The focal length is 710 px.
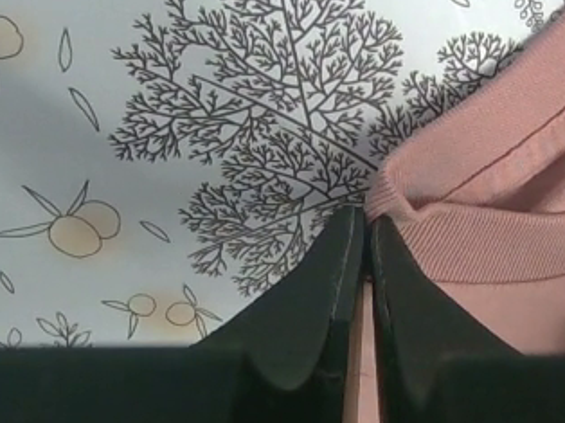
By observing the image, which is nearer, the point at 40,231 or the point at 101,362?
the point at 101,362

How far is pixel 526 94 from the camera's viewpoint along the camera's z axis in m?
0.145

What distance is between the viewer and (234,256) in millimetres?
161

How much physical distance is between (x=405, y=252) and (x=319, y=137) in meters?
0.040

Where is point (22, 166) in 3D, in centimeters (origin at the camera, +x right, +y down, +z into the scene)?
(-5.0, -0.9, 14.4)

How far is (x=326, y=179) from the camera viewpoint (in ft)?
0.505

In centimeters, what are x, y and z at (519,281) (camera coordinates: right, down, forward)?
(5.8, 1.7, 16.9)

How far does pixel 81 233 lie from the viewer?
6.02 inches

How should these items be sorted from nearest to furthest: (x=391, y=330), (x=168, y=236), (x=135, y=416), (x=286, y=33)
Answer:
1. (x=135, y=416)
2. (x=391, y=330)
3. (x=286, y=33)
4. (x=168, y=236)

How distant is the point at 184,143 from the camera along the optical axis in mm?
145

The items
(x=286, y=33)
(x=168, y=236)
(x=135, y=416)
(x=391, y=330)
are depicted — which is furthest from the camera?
(x=168, y=236)

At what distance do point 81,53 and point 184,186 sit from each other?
3.4cm

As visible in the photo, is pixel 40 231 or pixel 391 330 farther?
pixel 40 231

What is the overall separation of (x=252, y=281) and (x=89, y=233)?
3.7 centimetres

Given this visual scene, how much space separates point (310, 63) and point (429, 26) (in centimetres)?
2.5

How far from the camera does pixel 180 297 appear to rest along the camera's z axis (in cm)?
16.5

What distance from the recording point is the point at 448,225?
155 mm

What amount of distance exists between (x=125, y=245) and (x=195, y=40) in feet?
0.157

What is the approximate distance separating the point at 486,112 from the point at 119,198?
79 mm

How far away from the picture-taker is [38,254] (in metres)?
0.154

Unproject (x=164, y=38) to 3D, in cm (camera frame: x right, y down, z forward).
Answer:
(-2.2, -3.3, 13.4)

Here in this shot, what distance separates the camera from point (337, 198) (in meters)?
0.157

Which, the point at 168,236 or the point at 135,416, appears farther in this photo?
the point at 168,236
